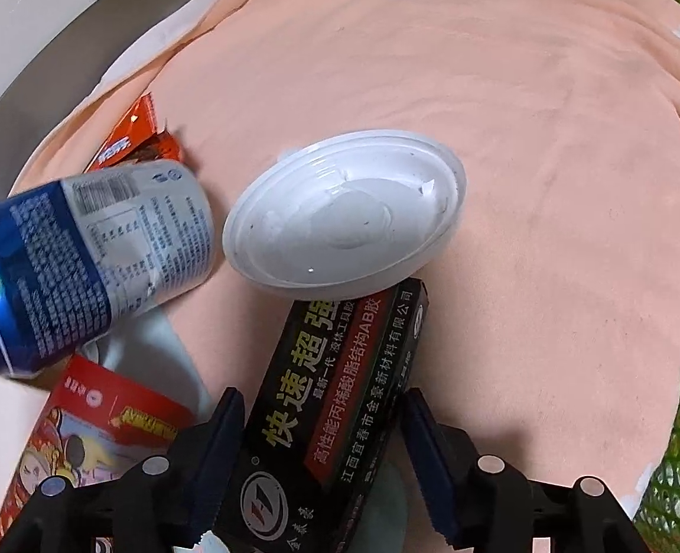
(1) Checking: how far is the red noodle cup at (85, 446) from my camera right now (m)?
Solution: 0.088 meters
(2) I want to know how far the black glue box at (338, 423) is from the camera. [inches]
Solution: 4.0 inches
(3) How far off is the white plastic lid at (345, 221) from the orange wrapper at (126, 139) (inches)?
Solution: 6.0 inches
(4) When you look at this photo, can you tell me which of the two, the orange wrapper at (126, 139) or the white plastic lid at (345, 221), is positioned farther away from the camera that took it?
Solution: the orange wrapper
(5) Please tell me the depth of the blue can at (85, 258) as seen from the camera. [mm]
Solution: 102 millimeters
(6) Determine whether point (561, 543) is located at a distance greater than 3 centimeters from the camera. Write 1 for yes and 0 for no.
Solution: 1
